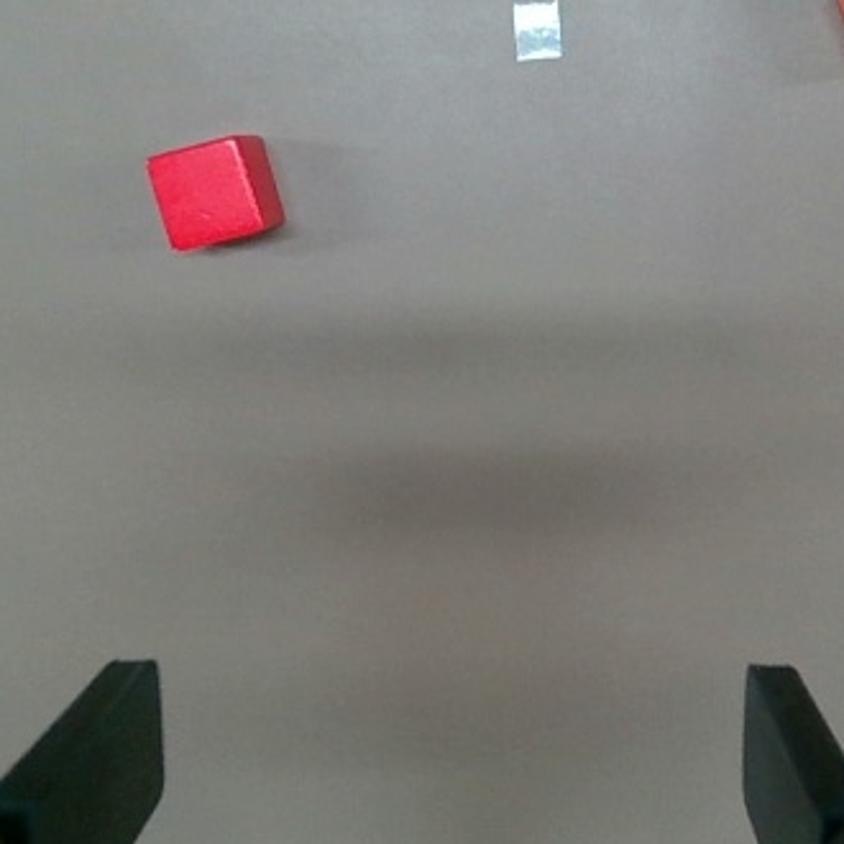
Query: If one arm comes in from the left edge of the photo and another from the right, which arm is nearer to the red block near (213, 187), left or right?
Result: left
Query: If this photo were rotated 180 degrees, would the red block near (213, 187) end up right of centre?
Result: yes
